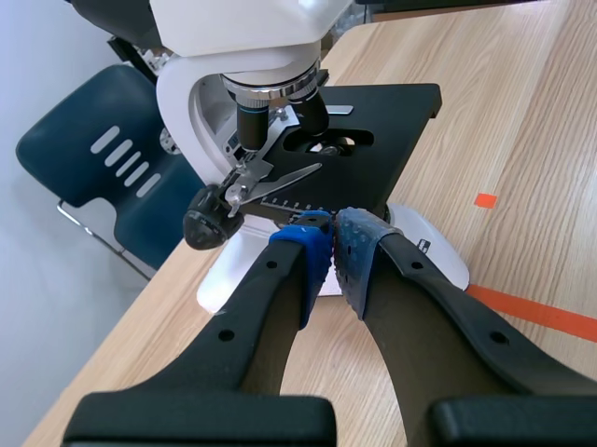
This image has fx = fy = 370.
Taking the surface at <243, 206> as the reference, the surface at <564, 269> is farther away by 5.5cm.
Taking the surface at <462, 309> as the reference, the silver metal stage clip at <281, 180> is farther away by 19.4cm.
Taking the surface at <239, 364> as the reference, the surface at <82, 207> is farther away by 103.7cm.
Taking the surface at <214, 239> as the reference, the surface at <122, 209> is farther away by 86.9cm.
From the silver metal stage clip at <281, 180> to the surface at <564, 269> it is 27.1cm.
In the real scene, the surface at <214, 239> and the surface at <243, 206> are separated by 8.9cm, point to point.
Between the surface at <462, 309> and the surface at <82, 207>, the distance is 124.1cm.
